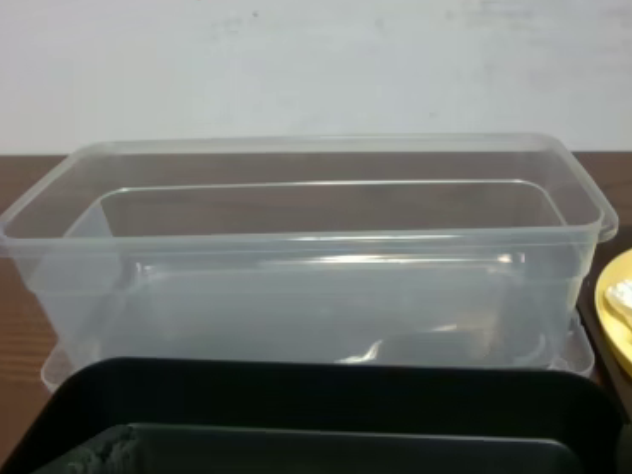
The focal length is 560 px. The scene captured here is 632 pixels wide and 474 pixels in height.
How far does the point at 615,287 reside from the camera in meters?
0.327

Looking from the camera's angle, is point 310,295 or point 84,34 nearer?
point 310,295

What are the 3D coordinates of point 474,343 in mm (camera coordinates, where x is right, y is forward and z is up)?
(89, 300, -59)

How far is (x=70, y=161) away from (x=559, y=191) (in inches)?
11.83

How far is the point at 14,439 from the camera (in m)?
0.307

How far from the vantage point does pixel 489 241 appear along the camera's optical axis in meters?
0.256

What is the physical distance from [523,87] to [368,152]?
25.8 cm

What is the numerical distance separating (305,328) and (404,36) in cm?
35.1

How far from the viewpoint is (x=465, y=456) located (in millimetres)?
263

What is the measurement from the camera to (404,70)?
0.550 m

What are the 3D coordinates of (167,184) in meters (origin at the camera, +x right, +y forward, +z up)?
(-0.100, 0.393, 0.035)

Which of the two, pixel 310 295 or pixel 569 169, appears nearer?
pixel 310 295

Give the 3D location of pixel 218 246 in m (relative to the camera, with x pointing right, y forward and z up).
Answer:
(-0.045, 0.268, -0.005)

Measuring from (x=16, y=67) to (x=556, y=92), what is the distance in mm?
552

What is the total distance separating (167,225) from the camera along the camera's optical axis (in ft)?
1.333

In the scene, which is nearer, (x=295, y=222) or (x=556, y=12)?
(x=295, y=222)

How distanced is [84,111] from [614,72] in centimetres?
54.7

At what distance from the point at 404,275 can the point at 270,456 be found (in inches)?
4.41

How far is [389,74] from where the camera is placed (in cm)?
55.4

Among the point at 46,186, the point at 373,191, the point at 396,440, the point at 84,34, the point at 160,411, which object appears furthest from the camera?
the point at 84,34

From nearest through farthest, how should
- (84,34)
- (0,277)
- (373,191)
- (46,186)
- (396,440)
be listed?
(396,440)
(46,186)
(373,191)
(0,277)
(84,34)

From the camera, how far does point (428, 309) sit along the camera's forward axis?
0.937 ft

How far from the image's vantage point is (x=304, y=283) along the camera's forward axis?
281 mm
